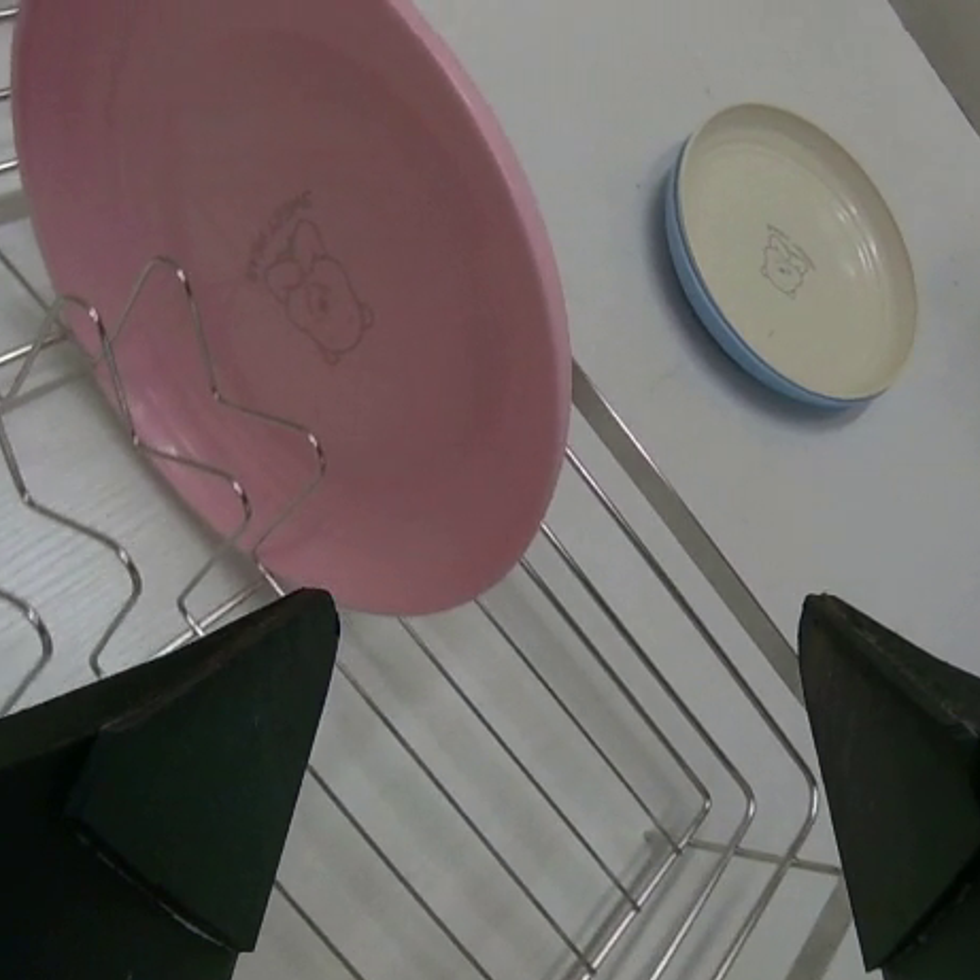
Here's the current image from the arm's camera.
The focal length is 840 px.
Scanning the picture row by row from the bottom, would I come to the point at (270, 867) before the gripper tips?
Yes.

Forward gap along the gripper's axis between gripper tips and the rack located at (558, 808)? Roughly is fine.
Around 5 cm to go.

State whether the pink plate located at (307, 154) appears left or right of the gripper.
Going by the photo, left.

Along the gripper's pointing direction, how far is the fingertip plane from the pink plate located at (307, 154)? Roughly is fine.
12 cm.

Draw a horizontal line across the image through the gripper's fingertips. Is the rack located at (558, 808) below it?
Yes.

